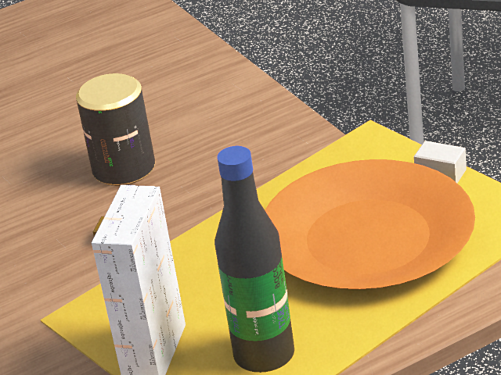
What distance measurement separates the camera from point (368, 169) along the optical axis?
1.69 meters

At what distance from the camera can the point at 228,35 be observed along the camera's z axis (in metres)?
3.82

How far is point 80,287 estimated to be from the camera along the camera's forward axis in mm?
1619

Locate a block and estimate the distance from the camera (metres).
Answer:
(442, 158), 1.672 metres

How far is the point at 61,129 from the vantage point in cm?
187.9

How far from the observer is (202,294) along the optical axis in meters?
1.58

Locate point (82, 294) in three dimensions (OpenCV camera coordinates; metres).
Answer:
(-0.174, 0.112, 1.603)

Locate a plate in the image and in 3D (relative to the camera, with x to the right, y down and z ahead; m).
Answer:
(370, 223), at (0.127, 0.039, 1.637)

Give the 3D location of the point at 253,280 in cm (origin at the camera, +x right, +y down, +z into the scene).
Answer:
(0.2, 8.4, 140.7)

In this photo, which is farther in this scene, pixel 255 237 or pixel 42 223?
pixel 42 223

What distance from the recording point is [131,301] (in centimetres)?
141.6

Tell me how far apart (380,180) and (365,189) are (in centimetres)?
1.9

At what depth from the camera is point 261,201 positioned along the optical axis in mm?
1702

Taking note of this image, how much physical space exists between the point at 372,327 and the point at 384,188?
0.723 ft

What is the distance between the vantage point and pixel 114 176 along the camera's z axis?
1.75m

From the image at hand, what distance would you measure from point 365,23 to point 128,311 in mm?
2450

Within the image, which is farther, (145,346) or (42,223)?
(42,223)

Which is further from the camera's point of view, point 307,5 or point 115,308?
point 307,5

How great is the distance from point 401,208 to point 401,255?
0.08 metres
